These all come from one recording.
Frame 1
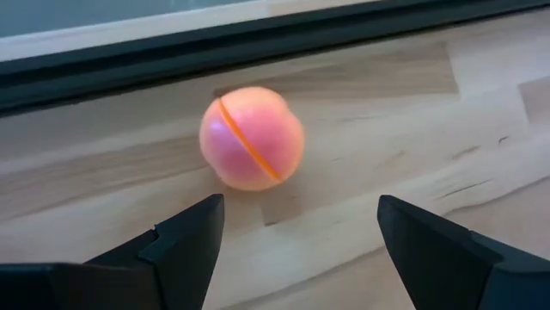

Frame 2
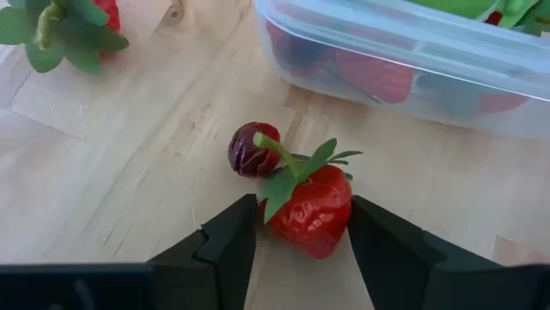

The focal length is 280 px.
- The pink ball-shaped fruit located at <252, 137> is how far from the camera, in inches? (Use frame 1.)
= 5.0
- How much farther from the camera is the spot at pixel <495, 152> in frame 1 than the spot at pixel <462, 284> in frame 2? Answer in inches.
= 6.2
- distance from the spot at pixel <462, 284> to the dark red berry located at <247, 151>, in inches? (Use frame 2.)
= 2.9
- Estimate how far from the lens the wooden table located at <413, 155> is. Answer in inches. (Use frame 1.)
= 7.6
